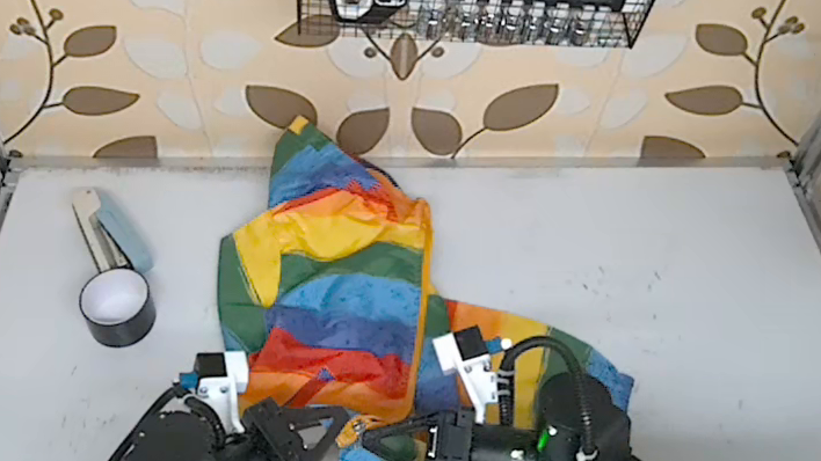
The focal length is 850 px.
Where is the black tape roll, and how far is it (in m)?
(116, 305), 1.077 m
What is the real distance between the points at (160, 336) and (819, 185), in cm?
97.6
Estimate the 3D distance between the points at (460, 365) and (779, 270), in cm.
57.7
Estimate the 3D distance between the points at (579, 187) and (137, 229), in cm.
62.3
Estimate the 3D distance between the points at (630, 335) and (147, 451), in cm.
65.5
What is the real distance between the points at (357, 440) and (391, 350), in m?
0.214
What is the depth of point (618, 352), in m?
1.030
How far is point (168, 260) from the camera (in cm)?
111.3
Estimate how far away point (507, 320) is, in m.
1.059
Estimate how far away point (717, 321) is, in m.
1.064
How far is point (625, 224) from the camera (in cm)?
121.6
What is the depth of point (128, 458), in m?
0.615
